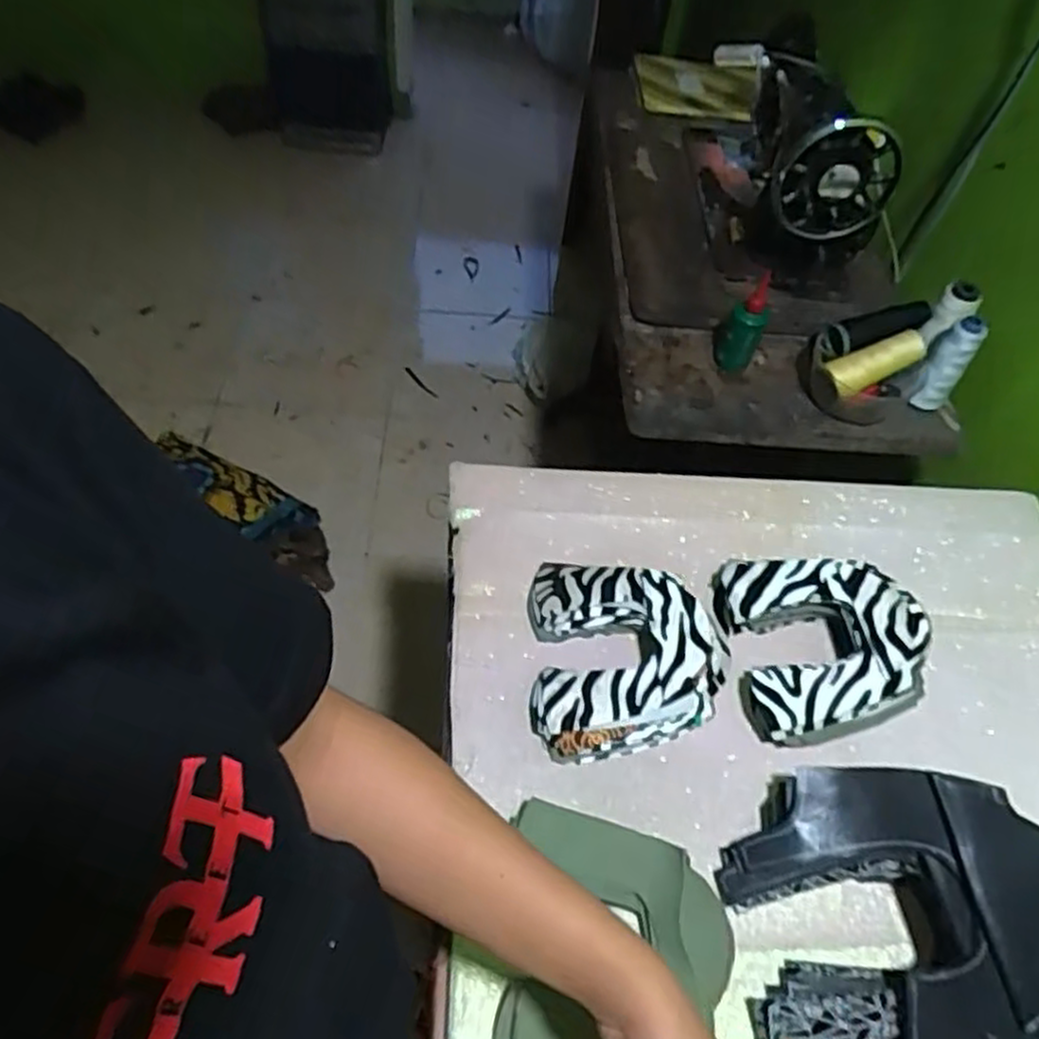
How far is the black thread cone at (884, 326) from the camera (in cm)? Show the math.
Opposite edges: (823, 346), (931, 308)
Real size ≈ 13.1 cm
Size in pixels = √((931 - 823)² + (346 - 308)²) = 114 px
Focal length ≈ 760 px
Depth = focal length × real size / size in pixels = 760 × 13.1 / 114 = 87.3 cm
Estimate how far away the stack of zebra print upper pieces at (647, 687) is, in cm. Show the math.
Opposite edges: (533, 683), (724, 682)
Real size ≈ 16.0 cm
Size in pixels = √((724 - 533)² + (683 - 682)²) = 191 px
Depth = focal length × real size / size in pixels = 760 × 16.0 / 191 = 63.7 cm
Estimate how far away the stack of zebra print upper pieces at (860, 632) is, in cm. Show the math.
Opposite edges: (719, 625), (931, 625)
Real size ≈ 18.1 cm
Size in pixels = 931 - 719 = 212 px
Depth = focal length × real size / size in pixels = 760 × 18.1 / 212 = 64.9 cm
